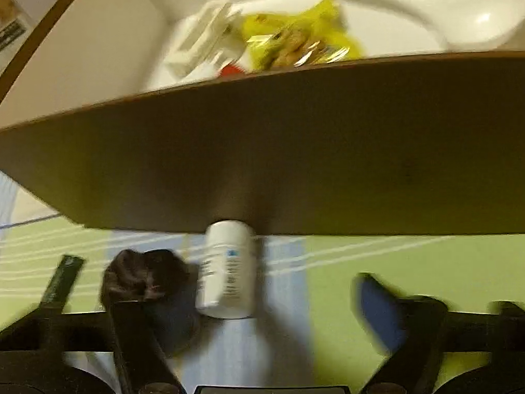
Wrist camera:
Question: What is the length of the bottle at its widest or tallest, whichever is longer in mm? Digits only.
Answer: 52

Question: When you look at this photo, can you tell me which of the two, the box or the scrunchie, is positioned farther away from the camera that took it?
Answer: scrunchie

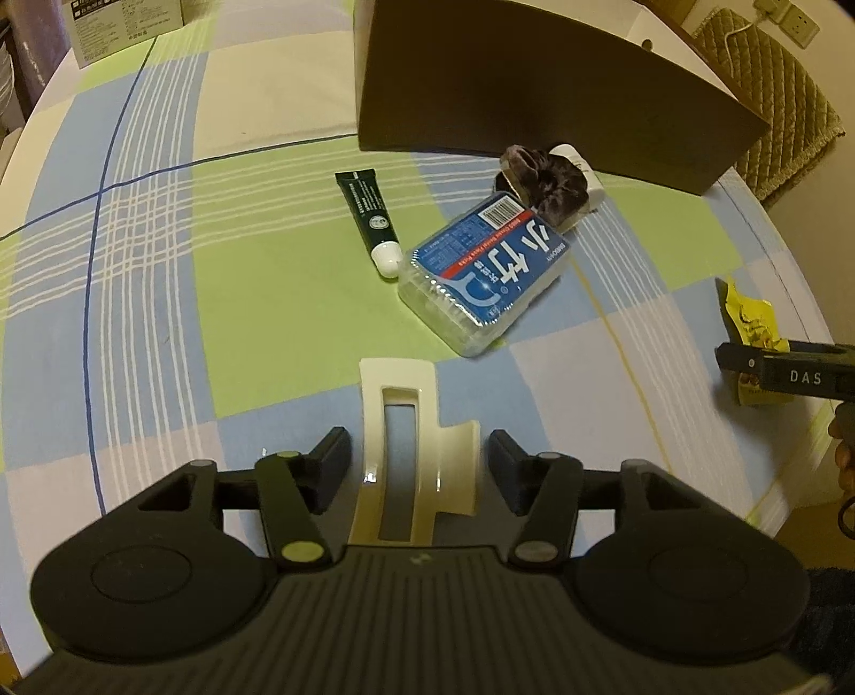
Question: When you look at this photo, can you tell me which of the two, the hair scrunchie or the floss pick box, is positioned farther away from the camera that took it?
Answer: hair scrunchie

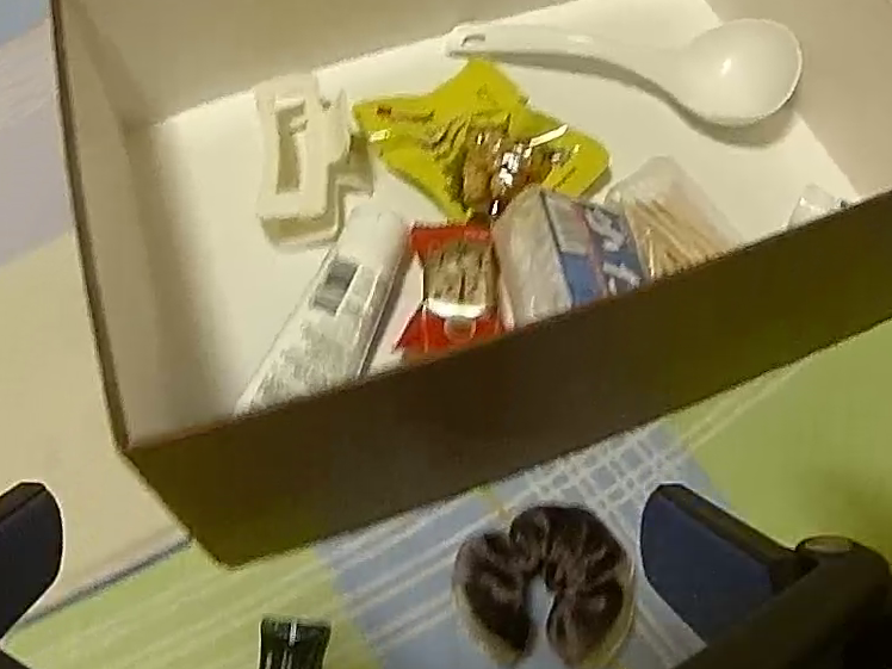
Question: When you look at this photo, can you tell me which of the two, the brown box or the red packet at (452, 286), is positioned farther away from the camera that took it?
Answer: red packet

